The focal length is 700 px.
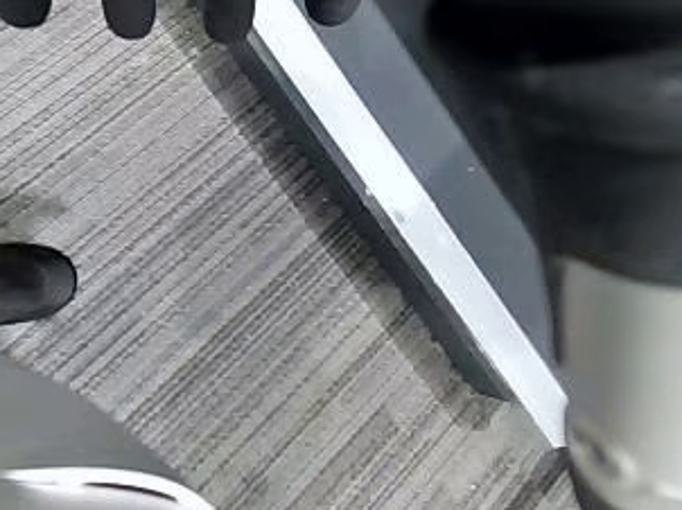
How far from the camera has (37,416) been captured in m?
0.186

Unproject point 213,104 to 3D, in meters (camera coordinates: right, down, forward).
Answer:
(-0.122, -0.145, 0.657)

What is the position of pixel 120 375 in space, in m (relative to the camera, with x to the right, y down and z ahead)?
(-0.196, 0.108, 0.619)

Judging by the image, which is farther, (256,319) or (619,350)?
(256,319)

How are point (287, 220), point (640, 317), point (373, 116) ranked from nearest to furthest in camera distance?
point (640, 317) → point (373, 116) → point (287, 220)

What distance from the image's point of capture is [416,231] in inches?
23.05

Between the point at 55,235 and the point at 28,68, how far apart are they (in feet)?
0.488

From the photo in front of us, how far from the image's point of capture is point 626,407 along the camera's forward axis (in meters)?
0.091

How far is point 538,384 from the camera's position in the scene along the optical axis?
0.645m

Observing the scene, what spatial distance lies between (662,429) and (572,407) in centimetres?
1.2

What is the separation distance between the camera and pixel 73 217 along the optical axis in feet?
1.949

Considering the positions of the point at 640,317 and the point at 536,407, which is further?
the point at 536,407

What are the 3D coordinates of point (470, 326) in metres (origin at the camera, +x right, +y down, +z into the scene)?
(0.103, 0.056, 0.614)

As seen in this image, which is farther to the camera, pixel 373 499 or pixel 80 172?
pixel 373 499

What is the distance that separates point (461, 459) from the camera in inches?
31.83

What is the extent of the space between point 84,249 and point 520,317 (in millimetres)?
380

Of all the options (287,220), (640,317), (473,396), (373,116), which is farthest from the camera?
(473,396)

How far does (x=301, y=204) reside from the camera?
708 mm

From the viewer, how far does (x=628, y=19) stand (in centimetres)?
5.1

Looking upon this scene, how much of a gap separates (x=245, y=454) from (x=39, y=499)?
55.2 centimetres

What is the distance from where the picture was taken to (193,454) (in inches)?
25.79

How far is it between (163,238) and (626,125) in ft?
2.000

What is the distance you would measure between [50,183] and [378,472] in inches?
17.15
